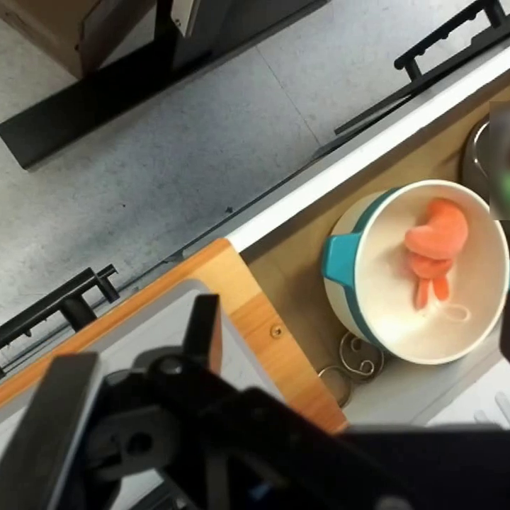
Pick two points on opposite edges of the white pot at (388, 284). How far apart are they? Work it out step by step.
Physical span ~ 13.8 cm
Opposite edges: (327, 297), (508, 254)
Span in the image = sqrt((508 - 327)**2 + (297 - 254)**2) = 186 px
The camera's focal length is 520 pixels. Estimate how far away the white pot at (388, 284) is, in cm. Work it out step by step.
Depth = focal length * physical span / span in the image = 520 * 13.8 / 186 = 38.6 cm
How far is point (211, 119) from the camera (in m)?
0.852
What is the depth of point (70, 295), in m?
0.314
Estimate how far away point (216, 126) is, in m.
0.854
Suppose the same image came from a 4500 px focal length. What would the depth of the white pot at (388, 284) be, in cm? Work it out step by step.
Depth = focal length * physical span / span in the image = 4500 * 13.8 / 186 = 333.9 cm
